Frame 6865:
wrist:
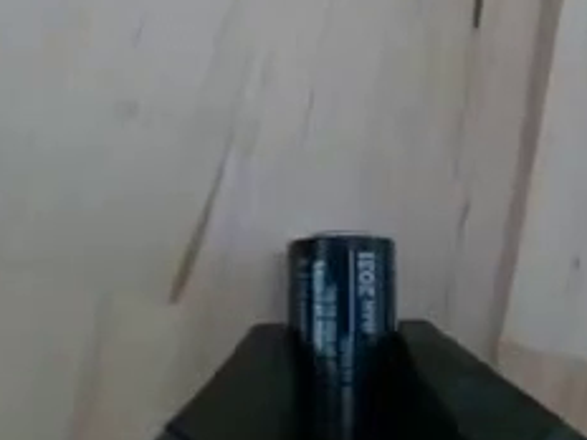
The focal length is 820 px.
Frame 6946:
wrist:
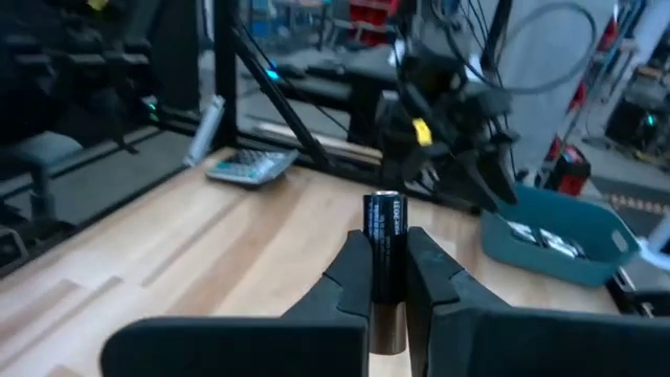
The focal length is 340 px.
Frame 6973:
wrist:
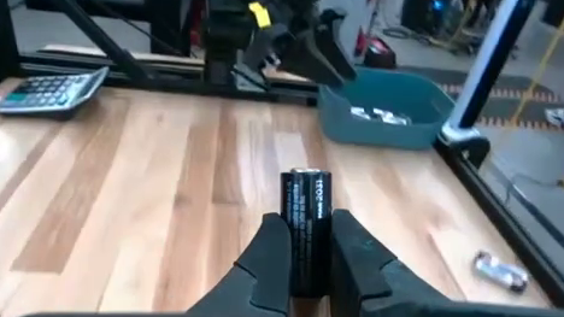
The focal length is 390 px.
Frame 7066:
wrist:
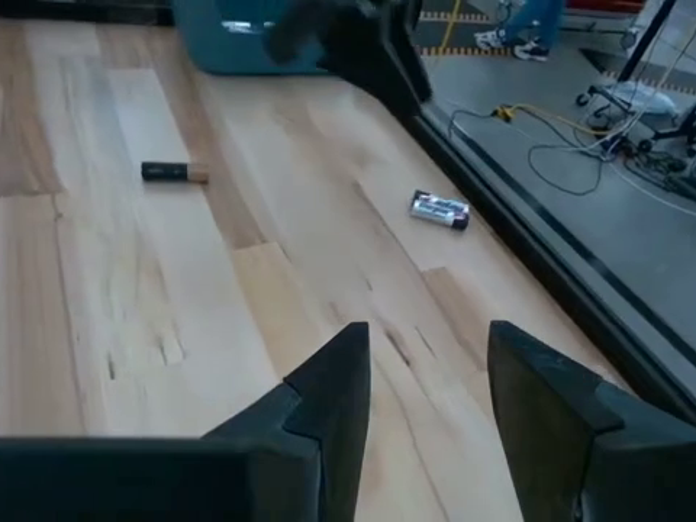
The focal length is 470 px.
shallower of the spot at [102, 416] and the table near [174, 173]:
the spot at [102, 416]
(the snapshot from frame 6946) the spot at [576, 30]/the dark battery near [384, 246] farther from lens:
the spot at [576, 30]
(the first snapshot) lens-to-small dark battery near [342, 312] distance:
10cm
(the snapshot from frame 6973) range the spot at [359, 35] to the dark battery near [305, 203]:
251cm
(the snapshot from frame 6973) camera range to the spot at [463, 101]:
265cm
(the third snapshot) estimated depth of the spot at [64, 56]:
70cm
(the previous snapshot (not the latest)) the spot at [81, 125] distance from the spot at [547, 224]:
223cm
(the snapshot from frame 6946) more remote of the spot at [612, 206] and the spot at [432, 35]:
the spot at [612, 206]
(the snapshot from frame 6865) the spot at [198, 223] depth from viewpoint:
11cm
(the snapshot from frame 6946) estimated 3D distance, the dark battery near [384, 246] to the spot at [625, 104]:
521cm
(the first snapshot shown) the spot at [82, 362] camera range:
10cm
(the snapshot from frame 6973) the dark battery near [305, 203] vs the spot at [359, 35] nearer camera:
the dark battery near [305, 203]
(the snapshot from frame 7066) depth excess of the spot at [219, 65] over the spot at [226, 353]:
22cm
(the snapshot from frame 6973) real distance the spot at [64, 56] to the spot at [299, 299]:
77cm
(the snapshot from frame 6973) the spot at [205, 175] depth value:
50cm
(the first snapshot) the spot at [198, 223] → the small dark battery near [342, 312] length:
2cm
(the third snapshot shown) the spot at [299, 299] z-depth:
9cm
